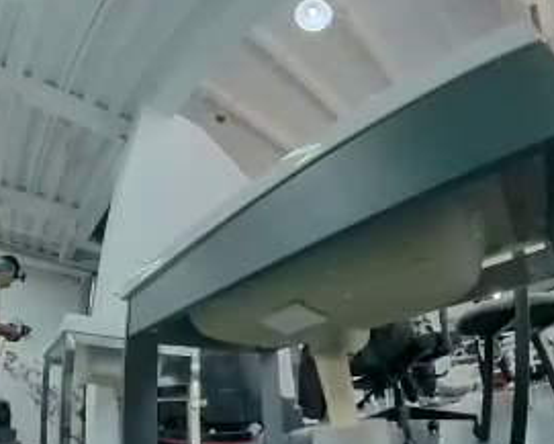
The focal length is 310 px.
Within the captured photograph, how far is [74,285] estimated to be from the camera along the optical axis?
421.1 centimetres

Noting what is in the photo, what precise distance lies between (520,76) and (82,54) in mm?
2794

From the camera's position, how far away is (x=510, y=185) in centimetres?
29.4

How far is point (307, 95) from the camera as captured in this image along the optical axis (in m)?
6.34

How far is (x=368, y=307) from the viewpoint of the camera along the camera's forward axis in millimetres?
356

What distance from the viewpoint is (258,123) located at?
6912 millimetres

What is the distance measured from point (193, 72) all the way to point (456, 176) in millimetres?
2305

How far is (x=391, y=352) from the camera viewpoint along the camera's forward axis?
101.8 centimetres

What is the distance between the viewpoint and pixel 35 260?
391.8 centimetres

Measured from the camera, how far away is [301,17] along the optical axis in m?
4.21

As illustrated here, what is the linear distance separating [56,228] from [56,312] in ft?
3.89

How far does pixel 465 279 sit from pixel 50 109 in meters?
2.99

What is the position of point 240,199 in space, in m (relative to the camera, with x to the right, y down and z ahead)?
(-0.040, -0.025, 0.347)

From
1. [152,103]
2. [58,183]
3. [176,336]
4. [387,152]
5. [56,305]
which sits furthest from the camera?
[56,305]

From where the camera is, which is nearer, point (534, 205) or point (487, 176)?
point (487, 176)

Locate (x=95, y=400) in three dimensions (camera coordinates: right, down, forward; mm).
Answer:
(-917, 812, 1230)

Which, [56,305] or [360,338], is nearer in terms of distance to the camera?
[360,338]

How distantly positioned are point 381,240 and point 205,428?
4.429 feet

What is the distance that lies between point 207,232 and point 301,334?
19.4 centimetres

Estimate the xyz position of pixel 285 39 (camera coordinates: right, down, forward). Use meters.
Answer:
(0.102, -3.205, 5.320)

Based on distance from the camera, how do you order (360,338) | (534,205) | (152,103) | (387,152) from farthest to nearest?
(152,103) → (360,338) → (534,205) → (387,152)

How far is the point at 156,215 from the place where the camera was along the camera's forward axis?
199.9 cm

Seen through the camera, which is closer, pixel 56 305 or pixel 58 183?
pixel 58 183
